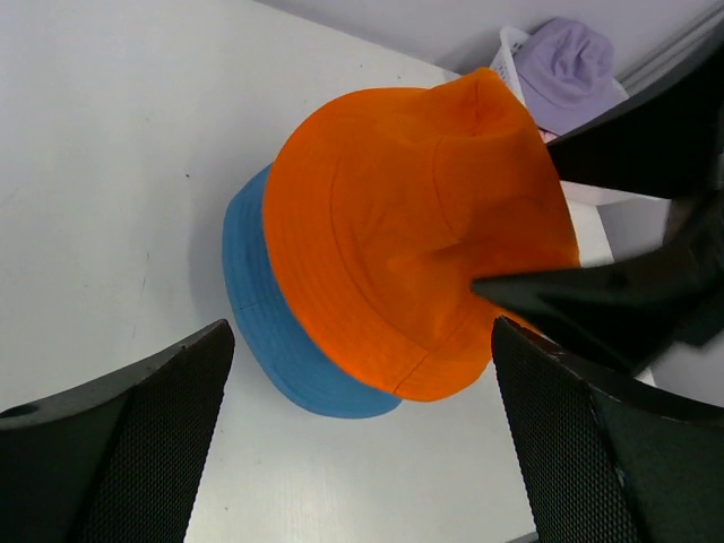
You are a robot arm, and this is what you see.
| estimated depth of the orange hat at (405, 195) (mm) | 229 |
| remaining fingertip advance to the blue hat at (308, 378) (mm) | 66 |
